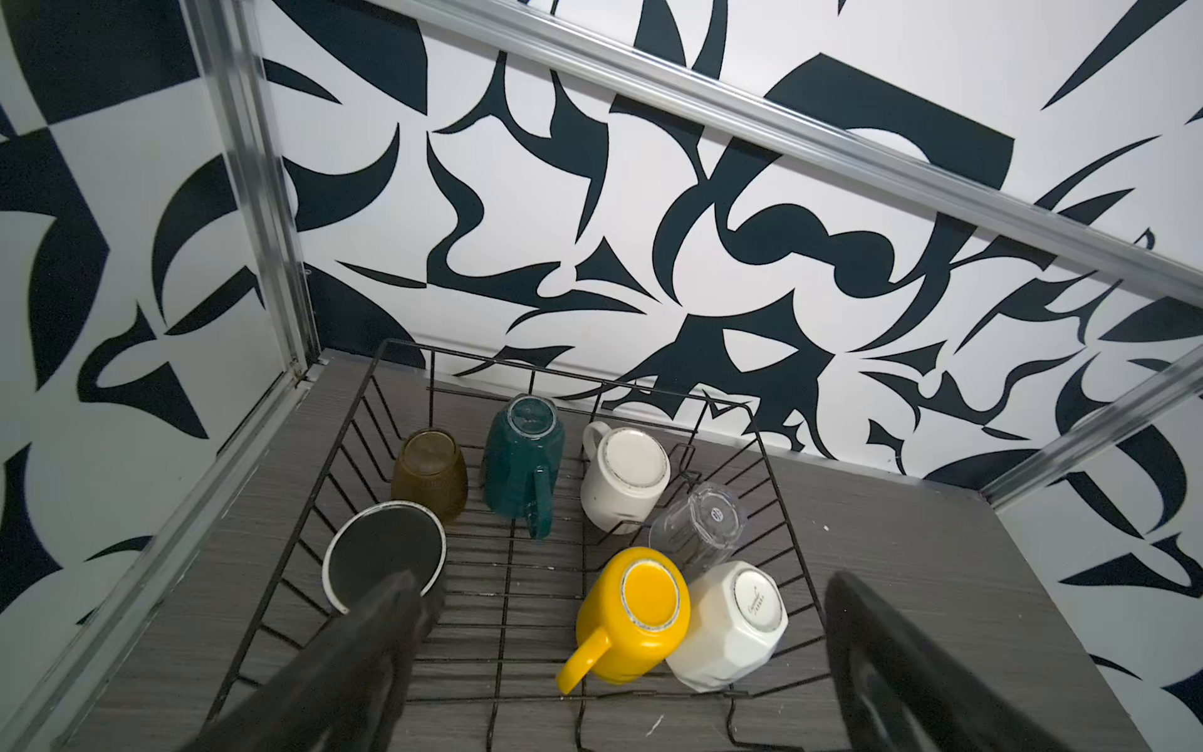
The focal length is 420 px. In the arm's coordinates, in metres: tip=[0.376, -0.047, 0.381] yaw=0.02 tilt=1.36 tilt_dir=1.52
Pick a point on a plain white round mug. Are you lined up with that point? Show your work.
Plain white round mug: at (628, 474)
Going straight down, the gripper lands: below the image
Gap right in the image ≈ 0.093 m
Gap up in the image ≈ 0.223 m
Image right, in the arm's axes = (cos(yaw), sin(yaw)) = (cos(0.02), sin(0.02)) = (1.000, 0.020)
Image up, in the arm's axes = (-sin(yaw), cos(yaw)) = (-0.020, 1.000)
Move = gap right × image right + gap up × image up = 0.093 × (1.000, 0.020) + 0.223 × (-0.020, 1.000) = (0.089, 0.225) m
Target = tip + move = (0.376, -0.047) + (0.089, 0.225) = (0.465, 0.178) m
Distance to move = √(0.089² + 0.225²) = 0.242 m
Lined up (within 0.02 m)? 0.242 ≥ 0.02, so no
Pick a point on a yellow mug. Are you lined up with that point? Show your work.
Yellow mug: at (632, 620)
Going straight down, the gripper lands: below the image
Gap right in the image ≈ 0.088 m
Gap up in the image ≈ 0.087 m
Image right, in the arm's axes = (cos(yaw), sin(yaw)) = (cos(0.02), sin(0.02)) = (1.000, 0.020)
Image up, in the arm's axes = (-sin(yaw), cos(yaw)) = (-0.020, 1.000)
Move = gap right × image right + gap up × image up = 0.088 × (1.000, 0.020) + 0.087 × (-0.020, 1.000) = (0.086, 0.089) m
Target = tip + move = (0.376, -0.047) + (0.086, 0.089) = (0.462, 0.042) m
Distance to move = √(0.086² + 0.089²) = 0.124 m
Lined up (within 0.02 m)? 0.124 ≥ 0.02, so no
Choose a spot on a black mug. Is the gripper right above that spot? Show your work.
Black mug: at (395, 539)
Going straight down, the gripper lands: below the image
Gap right in the image ≈ -0.098 m
Gap up in the image ≈ 0.123 m
Image right, in the arm's axes = (cos(yaw), sin(yaw)) = (cos(0.02), sin(0.02)) = (1.000, 0.020)
Image up, in the arm's axes = (-sin(yaw), cos(yaw)) = (-0.020, 1.000)
Move = gap right × image right + gap up × image up = -0.098 × (1.000, 0.020) + 0.123 × (-0.020, 1.000) = (-0.100, 0.121) m
Target = tip + move = (0.376, -0.047) + (-0.100, 0.121) = (0.276, 0.074) m
Distance to move = √((-0.100)² + 0.121²) = 0.157 m
Lined up (within 0.02 m)? 0.157 ≥ 0.02, so no
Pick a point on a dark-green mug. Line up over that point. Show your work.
Dark-green mug: at (524, 447)
Going straight down, the gripper lands: below the image
Gap right in the image ≈ -0.017 m
Gap up in the image ≈ 0.211 m
Image right, in the arm's axes = (cos(yaw), sin(yaw)) = (cos(0.02), sin(0.02)) = (1.000, 0.020)
Image up, in the arm's axes = (-sin(yaw), cos(yaw)) = (-0.020, 1.000)
Move = gap right × image right + gap up × image up = -0.017 × (1.000, 0.020) + 0.211 × (-0.020, 1.000) = (-0.021, 0.211) m
Target = tip + move = (0.376, -0.047) + (-0.021, 0.211) = (0.355, 0.164) m
Distance to move = √((-0.021)² + 0.211²) = 0.212 m
Already lined up (within 0.02 m)? 0.212 ≥ 0.02, so no
